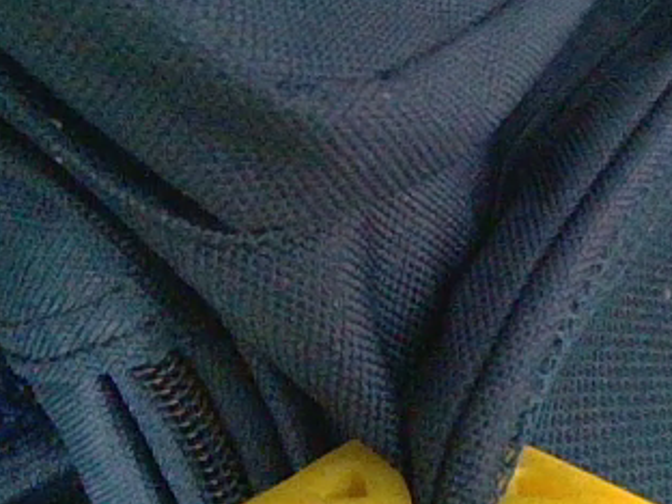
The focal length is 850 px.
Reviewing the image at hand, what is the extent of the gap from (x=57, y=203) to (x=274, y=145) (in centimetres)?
2.3

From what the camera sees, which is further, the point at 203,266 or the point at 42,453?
the point at 42,453

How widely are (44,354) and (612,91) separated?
8.6cm

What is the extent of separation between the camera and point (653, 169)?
11.2 cm

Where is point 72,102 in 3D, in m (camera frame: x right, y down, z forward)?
(-0.022, -0.013, 0.075)

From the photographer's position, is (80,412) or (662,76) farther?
(662,76)

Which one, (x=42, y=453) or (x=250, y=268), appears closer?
(x=250, y=268)

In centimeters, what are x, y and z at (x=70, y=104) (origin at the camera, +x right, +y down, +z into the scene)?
(-2.3, -1.3, 7.5)

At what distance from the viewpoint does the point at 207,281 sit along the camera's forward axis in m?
0.082

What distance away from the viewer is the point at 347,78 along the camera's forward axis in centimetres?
8.3

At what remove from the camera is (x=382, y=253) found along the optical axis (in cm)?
8.8

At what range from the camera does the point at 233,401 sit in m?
0.094

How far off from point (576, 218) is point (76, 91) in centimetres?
5.7

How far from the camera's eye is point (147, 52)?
0.072m

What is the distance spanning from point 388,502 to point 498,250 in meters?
0.031

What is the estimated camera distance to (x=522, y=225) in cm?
9.8

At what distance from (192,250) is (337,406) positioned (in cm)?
2.1

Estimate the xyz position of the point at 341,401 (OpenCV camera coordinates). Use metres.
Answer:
(0.001, 0.015, 0.086)

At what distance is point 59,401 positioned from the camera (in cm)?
9.3

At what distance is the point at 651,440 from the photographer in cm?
13.5

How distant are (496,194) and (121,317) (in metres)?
0.046
